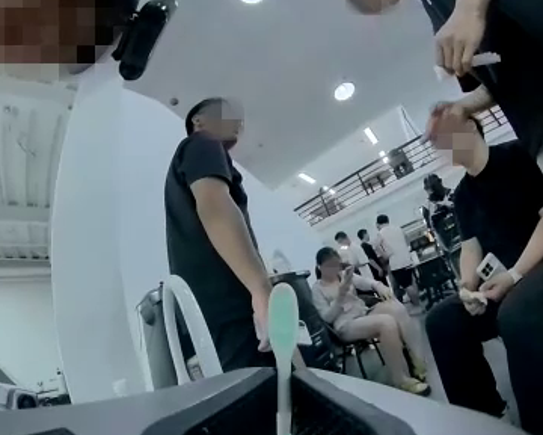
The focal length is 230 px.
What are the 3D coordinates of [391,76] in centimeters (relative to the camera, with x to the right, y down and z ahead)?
(284.7, -356.3, 488.6)

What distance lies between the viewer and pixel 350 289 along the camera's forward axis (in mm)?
1554

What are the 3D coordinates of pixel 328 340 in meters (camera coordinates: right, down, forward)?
(0.482, 1.036, 1.706)

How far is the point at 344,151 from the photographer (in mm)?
6638

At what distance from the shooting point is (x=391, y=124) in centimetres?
589.6

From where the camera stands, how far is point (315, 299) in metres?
1.671

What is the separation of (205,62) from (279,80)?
1.639 m

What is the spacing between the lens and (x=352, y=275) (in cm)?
157.1

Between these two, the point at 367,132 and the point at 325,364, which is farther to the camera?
the point at 367,132

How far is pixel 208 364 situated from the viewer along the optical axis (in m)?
0.156

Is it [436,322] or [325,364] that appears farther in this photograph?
[325,364]

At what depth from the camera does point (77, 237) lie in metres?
0.666

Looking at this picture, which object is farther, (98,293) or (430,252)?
(430,252)

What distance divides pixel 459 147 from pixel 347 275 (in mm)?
1103

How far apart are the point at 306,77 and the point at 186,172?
5.367 meters

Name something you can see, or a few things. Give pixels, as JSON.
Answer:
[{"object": "mint-green toothbrush", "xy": [282, 330]}]

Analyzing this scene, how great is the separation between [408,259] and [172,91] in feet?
18.646

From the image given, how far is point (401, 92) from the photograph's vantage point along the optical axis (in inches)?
208.41
